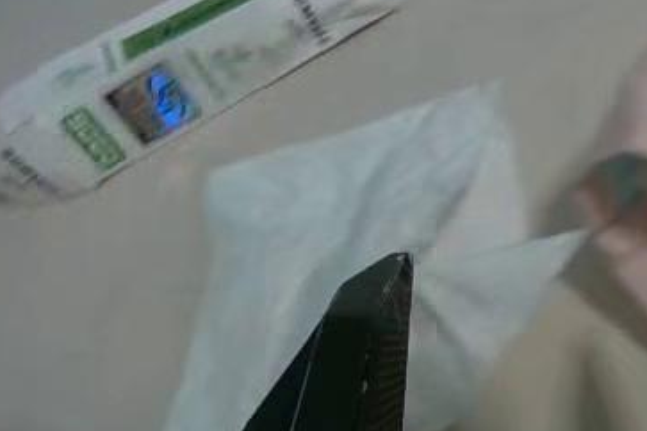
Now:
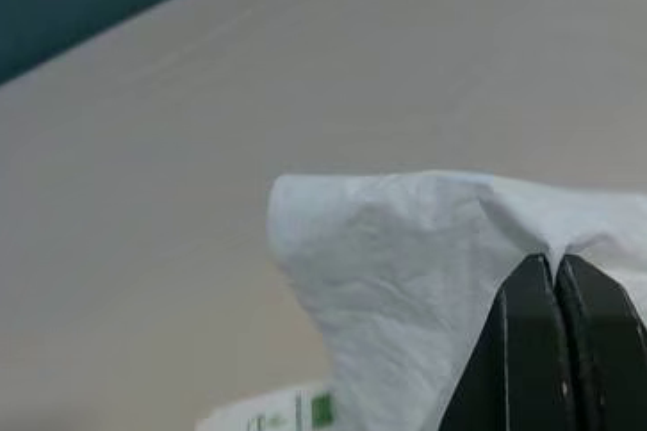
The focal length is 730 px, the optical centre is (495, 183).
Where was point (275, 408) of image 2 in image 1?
[83, 58]
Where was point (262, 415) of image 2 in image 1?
[70, 68]
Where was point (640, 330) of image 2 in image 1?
on the gripper
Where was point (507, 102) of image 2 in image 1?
out of view
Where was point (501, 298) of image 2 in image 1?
on the gripper
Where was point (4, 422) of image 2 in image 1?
out of view
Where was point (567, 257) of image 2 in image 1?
on the gripper
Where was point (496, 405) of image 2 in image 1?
on the gripper
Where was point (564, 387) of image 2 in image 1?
on the gripper
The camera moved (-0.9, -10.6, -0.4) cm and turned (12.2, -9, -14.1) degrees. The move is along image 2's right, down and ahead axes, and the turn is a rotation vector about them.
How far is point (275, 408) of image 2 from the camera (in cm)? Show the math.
In image 1: (83, 58)
Lens distortion: small
Corrected for the turn = (83, 58) rotated by (-12.2, 9, 14.1) degrees = (250, 142)
Shift in y = 142 - 408 = -266 px
Pixels from centre = 142 - 183 = -41 px
Depth = (focal length × move down - pixels from centre × move ahead) / shift = (730 × (-10.6) - (-41) × (-0.4)) / (-266) = (-7738 - 16.4) / (-266) = -7754.4 / (-266) = 29.2 cm
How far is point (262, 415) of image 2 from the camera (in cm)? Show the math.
In image 1: (70, 68)
Lens distortion: small
Corrected for the turn = (70, 68) rotated by (-12.2, 9, 14.1) degrees = (237, 148)
Shift in y = 148 - 415 = -267 px
Pixels from centre = 148 - 183 = -35 px
Depth = (focal length × move down - pixels from centre × move ahead) / shift = (730 × (-10.6) - (-35) × (-0.4)) / (-267) = (-7738 - 14) / (-267) = -7752 / (-267) = 29.0 cm
